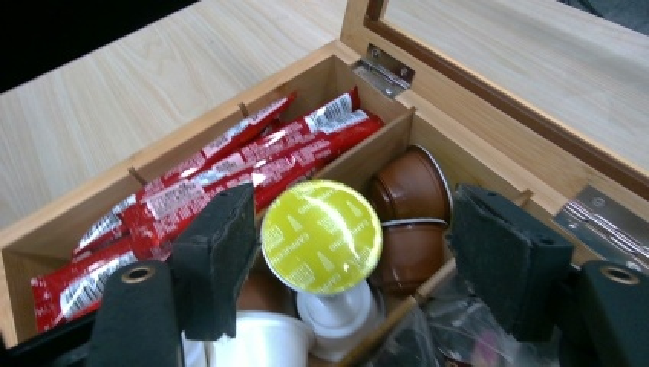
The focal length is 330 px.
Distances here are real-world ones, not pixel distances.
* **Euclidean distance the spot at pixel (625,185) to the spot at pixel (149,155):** 220 mm
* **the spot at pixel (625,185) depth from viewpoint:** 129 mm
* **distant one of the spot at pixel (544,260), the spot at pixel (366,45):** The spot at pixel (366,45)
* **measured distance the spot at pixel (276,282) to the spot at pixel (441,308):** 81 mm
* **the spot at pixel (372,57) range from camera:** 203 mm
